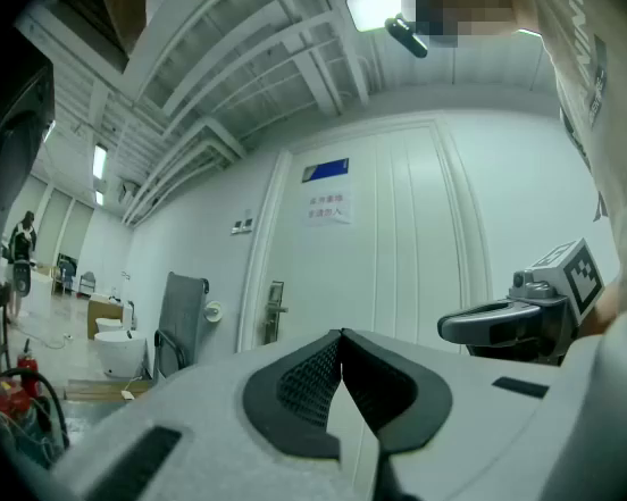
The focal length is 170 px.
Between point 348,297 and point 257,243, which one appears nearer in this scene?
point 348,297

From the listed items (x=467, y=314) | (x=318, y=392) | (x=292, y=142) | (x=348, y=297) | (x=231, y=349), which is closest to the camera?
(x=318, y=392)

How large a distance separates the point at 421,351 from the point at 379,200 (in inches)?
28.81

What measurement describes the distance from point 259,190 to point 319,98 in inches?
29.72

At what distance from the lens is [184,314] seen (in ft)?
2.832

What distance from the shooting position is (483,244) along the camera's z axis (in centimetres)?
43.9

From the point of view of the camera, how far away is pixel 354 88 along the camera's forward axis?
0.903 m

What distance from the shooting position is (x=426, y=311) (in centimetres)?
49.9

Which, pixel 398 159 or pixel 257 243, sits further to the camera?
pixel 257 243

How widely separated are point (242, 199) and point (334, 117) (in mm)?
903

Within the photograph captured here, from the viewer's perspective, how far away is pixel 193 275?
1.272m

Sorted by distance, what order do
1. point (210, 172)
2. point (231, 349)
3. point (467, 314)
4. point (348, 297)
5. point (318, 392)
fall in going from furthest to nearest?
point (210, 172), point (231, 349), point (348, 297), point (467, 314), point (318, 392)

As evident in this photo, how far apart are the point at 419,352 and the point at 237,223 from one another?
48.92 inches

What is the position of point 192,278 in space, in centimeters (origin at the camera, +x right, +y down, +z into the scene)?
(-71.3, 16.9, 91.5)

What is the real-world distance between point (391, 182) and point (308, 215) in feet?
1.437

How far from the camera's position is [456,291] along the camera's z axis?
1.523ft

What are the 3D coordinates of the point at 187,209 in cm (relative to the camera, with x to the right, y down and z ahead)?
(-146.1, -45.5, 175.8)

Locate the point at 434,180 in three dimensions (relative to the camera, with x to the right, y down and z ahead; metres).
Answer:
(0.516, -0.306, 0.596)

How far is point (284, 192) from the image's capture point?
1.022m

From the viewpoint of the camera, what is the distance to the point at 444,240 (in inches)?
20.72

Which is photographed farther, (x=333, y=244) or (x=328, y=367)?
(x=333, y=244)

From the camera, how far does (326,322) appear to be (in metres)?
0.672

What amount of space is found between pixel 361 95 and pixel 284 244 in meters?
1.068
